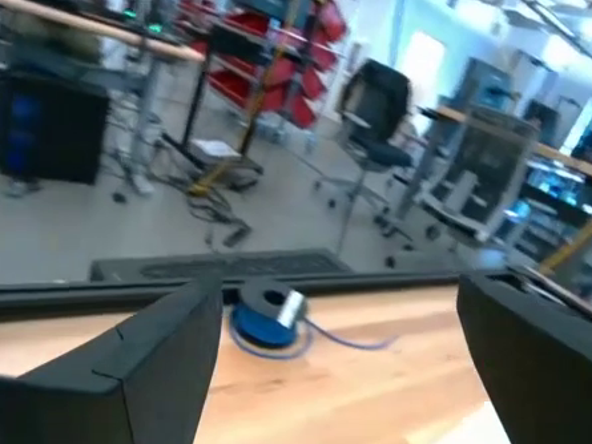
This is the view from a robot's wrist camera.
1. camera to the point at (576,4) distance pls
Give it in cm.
351.0
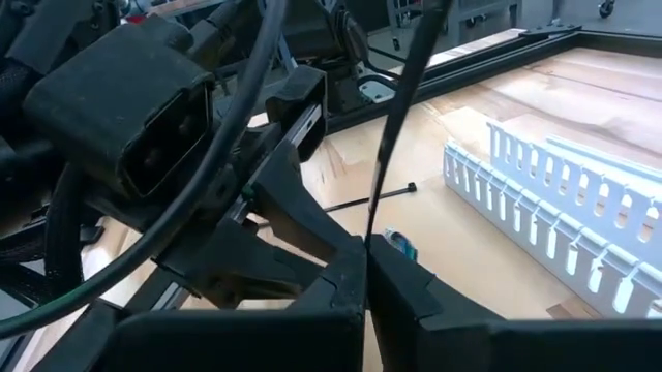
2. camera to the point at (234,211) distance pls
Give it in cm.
15.6
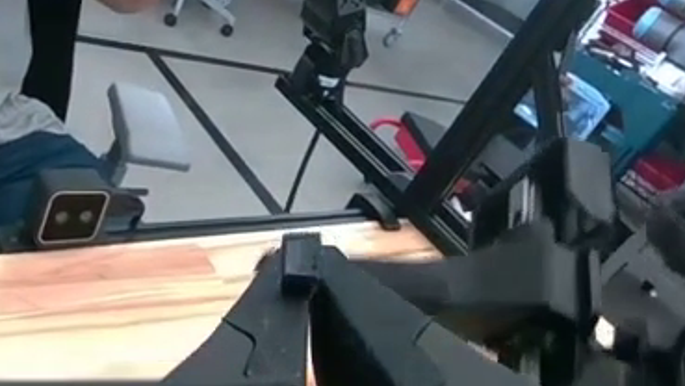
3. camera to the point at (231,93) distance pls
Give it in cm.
265.0
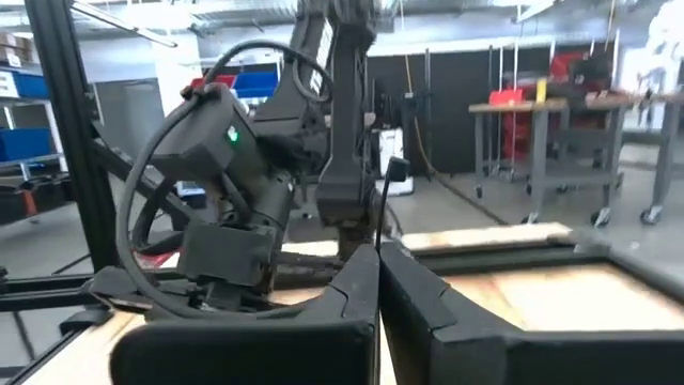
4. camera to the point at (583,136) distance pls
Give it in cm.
296.6
